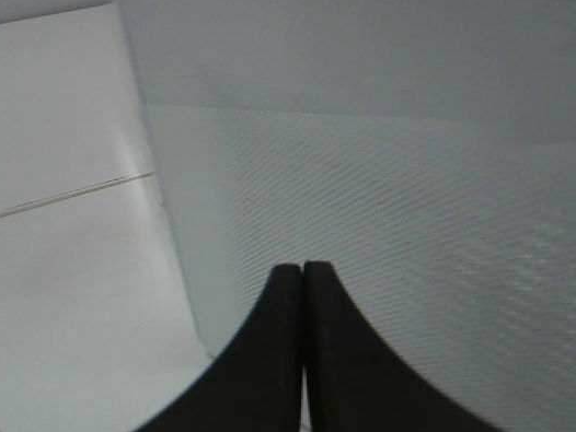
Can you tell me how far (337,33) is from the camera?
158 millimetres

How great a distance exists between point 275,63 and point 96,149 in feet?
1.462

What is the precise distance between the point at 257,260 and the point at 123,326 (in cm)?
18.1

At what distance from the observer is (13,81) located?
0.657 meters

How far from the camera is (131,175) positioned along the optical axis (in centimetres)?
55.4

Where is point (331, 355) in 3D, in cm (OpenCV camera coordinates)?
(0.6, 2.1, 8.1)

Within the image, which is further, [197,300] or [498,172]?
[197,300]

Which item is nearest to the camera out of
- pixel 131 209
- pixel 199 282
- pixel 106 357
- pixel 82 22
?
pixel 199 282

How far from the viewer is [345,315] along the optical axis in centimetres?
9.4

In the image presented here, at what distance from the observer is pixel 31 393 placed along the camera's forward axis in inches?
13.84

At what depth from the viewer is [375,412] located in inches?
2.56

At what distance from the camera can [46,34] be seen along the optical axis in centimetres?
72.4

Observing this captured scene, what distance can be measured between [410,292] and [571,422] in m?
0.059

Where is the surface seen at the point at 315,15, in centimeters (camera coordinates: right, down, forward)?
(0.8, -6.0, 15.9)

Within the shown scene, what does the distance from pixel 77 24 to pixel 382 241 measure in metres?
0.695

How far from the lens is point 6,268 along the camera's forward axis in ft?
1.494

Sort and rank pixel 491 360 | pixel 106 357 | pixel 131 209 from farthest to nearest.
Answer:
pixel 131 209 > pixel 106 357 > pixel 491 360

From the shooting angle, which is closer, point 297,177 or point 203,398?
point 203,398

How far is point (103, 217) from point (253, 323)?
44.1 cm

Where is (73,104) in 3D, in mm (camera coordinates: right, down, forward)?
(-245, -128, 627)

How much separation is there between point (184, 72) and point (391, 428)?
177 mm

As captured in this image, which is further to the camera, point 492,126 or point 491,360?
point 491,360

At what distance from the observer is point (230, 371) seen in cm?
7.8
